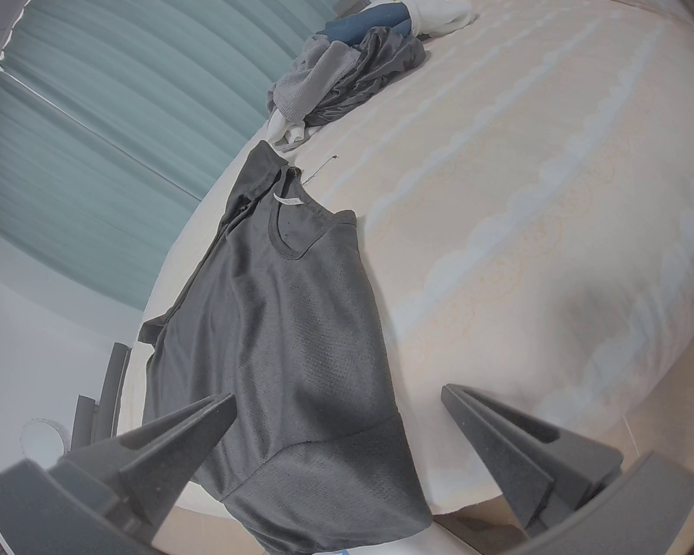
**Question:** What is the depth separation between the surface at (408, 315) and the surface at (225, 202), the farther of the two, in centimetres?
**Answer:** 42.2

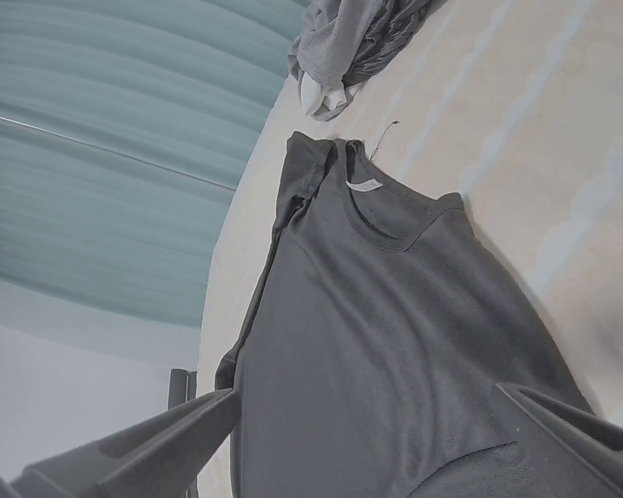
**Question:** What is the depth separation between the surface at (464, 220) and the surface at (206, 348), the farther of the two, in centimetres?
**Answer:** 86.6

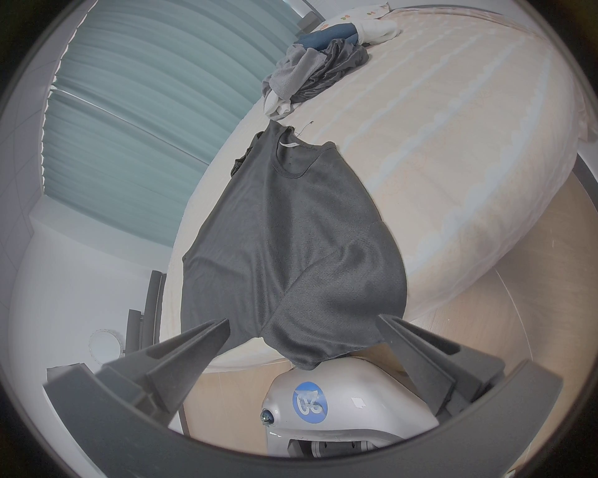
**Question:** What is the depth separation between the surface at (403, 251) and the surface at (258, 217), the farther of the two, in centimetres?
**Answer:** 15.3

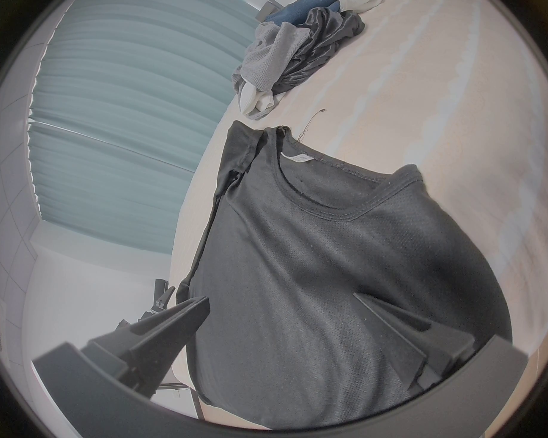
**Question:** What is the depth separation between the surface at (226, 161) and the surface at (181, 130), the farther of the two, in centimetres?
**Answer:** 92.7

